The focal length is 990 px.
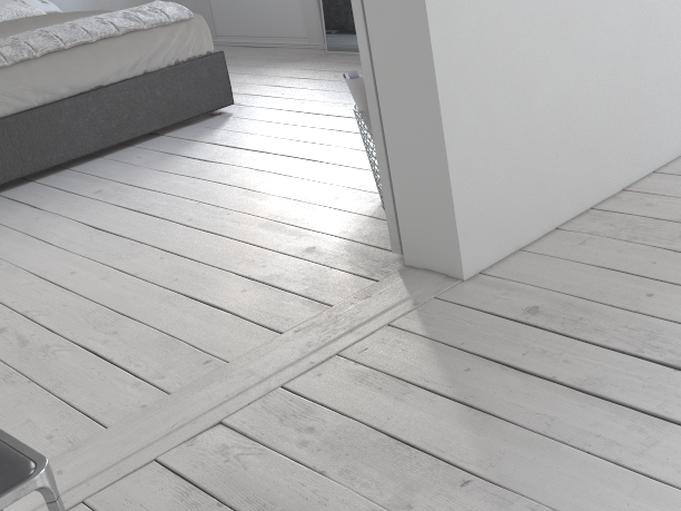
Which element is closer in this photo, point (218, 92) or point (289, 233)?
point (289, 233)

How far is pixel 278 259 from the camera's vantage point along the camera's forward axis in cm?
304

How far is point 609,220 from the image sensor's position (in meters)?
2.89

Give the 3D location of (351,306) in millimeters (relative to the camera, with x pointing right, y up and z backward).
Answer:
(28, -135, -2637)

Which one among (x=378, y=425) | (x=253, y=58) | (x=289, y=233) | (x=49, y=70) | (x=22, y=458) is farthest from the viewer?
(x=253, y=58)

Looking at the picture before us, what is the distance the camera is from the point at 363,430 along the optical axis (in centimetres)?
208

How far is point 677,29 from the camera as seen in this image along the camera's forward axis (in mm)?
3163

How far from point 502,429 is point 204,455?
2.03 feet

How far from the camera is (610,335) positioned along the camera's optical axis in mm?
2273

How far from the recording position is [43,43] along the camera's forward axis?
4356mm

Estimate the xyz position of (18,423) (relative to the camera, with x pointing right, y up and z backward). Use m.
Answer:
(-0.76, -0.40, -2.35)

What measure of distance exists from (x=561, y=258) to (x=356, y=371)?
2.40 feet

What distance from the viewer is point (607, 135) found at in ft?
9.85

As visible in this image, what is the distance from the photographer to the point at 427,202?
2666 millimetres

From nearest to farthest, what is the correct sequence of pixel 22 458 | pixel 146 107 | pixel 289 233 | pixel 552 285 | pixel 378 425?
pixel 22 458 → pixel 378 425 → pixel 552 285 → pixel 289 233 → pixel 146 107

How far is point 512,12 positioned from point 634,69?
627 millimetres

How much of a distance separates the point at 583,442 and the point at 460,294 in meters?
0.75

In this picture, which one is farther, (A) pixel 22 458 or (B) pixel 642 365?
(B) pixel 642 365

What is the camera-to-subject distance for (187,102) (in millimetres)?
4848

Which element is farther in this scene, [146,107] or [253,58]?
[253,58]

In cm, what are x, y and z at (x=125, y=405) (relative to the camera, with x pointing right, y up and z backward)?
(-51, -35, -235)

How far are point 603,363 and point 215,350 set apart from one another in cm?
97

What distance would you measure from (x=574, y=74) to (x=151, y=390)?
4.87 feet
